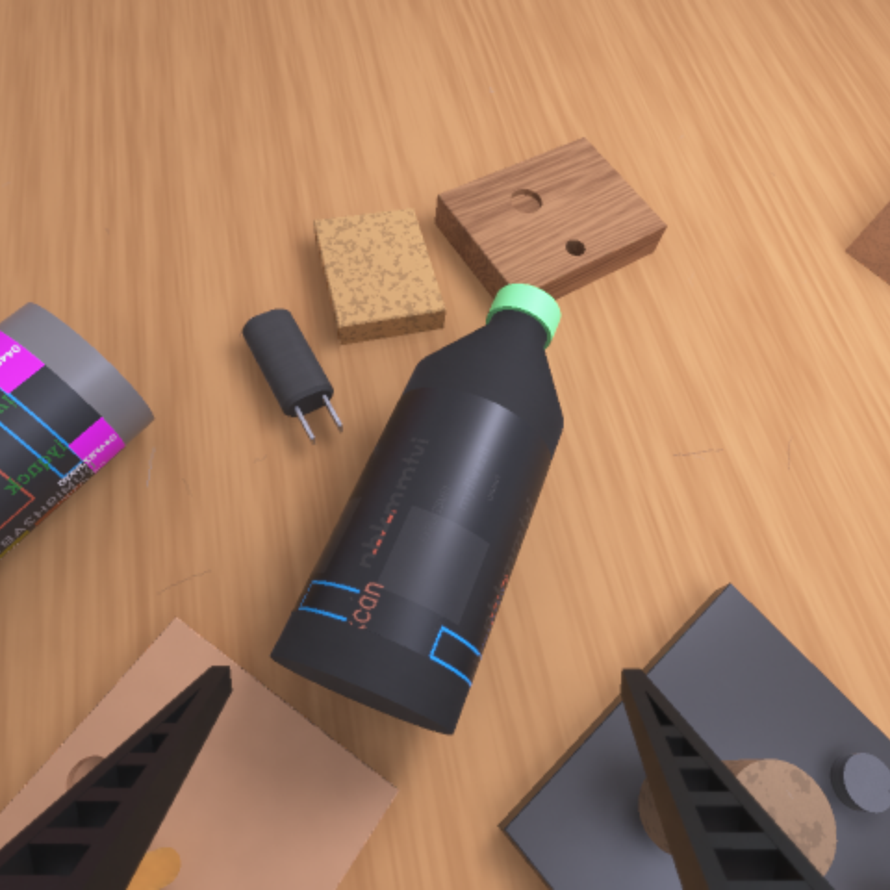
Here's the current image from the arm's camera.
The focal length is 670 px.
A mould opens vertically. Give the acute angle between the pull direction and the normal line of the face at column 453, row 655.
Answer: 45 deg
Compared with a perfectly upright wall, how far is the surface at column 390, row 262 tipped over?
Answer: 90 deg
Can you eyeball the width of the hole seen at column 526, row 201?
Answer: 1.6 centimeters
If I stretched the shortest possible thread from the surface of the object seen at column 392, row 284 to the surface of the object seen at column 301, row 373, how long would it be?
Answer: 1.5 centimeters
